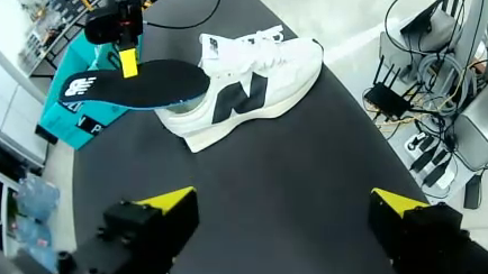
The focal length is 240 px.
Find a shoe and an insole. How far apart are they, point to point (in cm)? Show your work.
Shoe: at (260, 73), depth ~ 35.4 cm
Insole: at (165, 82), depth ~ 31.0 cm
Offset in the image plane ~ 13.4 cm
Depth offset = 35.4 - 31.0 = 4.4 cm
Straight-line distance = sqrt(offset in the image plane**2 + depth offset**2) = sqrt(13.4**2 + 4.4**2) = 14.1 cm
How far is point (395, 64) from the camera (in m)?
1.030
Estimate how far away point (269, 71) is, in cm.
35.9
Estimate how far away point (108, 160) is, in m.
0.445
